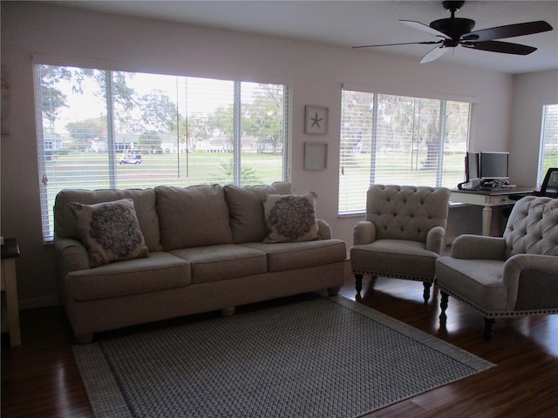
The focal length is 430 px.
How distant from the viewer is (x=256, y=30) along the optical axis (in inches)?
160

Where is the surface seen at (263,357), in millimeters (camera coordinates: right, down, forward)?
(-94, 916, 2637)

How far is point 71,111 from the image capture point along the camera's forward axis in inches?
137

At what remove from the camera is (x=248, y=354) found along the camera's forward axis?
2.67 metres

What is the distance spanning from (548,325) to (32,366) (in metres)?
3.54

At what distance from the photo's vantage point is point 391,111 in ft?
17.1

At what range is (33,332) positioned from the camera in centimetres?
301

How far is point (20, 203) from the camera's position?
3365 mm

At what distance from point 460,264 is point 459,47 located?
264 cm

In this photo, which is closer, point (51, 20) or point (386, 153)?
point (51, 20)

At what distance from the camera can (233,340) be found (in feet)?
9.39

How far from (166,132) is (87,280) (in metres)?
1.71

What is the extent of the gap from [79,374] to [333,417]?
1.45 m

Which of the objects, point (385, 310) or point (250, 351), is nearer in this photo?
point (250, 351)

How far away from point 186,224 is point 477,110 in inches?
180

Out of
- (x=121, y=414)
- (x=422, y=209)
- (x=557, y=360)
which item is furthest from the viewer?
(x=422, y=209)

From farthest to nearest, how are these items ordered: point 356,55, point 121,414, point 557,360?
point 356,55
point 557,360
point 121,414

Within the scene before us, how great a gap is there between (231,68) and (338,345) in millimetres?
2733

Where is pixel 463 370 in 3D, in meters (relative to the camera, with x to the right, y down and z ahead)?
(1.08, 0.95, 2.52)

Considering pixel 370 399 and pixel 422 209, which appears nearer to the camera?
pixel 370 399

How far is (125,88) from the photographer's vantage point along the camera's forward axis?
368cm

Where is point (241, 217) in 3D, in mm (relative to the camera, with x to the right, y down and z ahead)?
(-327, 73, 3775)

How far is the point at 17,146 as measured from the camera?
331 centimetres
